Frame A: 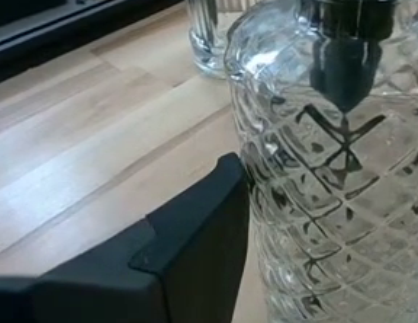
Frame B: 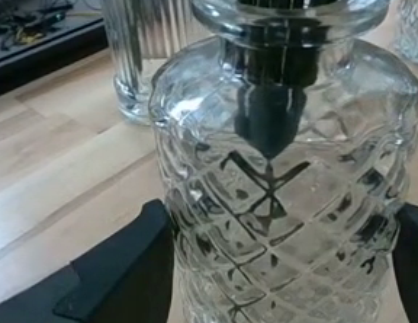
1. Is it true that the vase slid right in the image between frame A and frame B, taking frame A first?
No
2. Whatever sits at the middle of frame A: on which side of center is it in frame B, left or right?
Left
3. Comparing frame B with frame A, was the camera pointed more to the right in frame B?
Yes
